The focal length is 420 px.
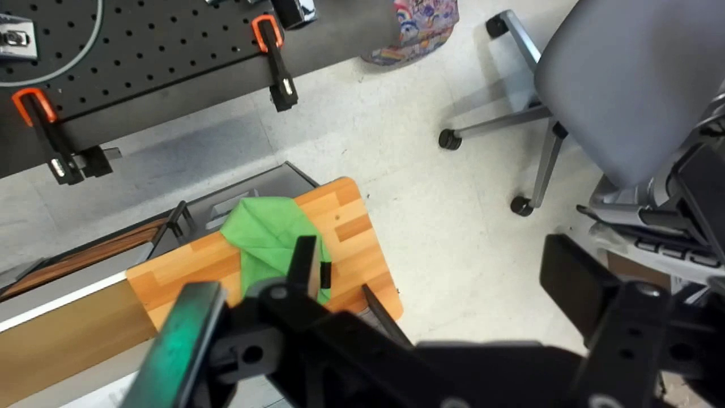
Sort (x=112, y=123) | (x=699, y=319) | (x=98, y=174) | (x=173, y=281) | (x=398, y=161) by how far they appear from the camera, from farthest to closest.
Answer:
1. (x=398, y=161)
2. (x=173, y=281)
3. (x=98, y=174)
4. (x=112, y=123)
5. (x=699, y=319)

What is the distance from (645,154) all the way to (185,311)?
1059 millimetres

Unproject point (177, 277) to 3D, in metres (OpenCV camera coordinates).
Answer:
(-0.294, 0.117, 0.660)

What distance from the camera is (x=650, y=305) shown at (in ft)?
0.356

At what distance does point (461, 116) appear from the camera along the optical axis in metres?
1.346

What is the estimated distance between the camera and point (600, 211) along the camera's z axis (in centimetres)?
119.9

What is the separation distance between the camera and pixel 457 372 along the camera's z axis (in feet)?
0.284

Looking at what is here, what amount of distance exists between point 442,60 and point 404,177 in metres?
0.381

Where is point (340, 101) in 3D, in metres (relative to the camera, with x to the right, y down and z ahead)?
(-0.064, -0.306, 1.229)

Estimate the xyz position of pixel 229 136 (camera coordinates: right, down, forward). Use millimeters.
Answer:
(-372, -190, 1167)

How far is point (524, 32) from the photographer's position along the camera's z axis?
4.091ft

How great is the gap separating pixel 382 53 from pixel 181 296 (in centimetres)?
109.8

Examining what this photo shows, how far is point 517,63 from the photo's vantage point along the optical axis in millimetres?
1365

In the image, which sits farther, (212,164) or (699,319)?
(212,164)

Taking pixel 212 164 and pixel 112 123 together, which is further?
pixel 212 164

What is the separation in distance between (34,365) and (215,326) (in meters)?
0.847

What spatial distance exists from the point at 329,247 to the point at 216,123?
633 millimetres

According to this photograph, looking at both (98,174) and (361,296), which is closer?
(98,174)

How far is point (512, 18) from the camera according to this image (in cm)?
124.1

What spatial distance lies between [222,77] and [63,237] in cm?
91.3

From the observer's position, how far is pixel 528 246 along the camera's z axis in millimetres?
1530

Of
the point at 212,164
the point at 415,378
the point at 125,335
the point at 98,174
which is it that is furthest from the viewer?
the point at 212,164

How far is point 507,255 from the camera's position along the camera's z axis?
1514mm
